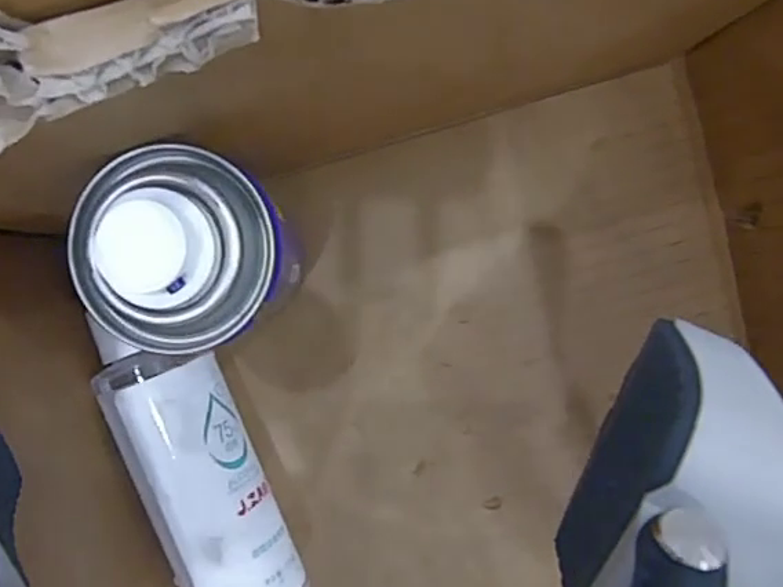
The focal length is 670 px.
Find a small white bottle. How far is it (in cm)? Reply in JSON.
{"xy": [178, 430], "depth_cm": 19.2}
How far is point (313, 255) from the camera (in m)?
0.23
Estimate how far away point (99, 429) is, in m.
0.21
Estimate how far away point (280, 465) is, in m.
0.24
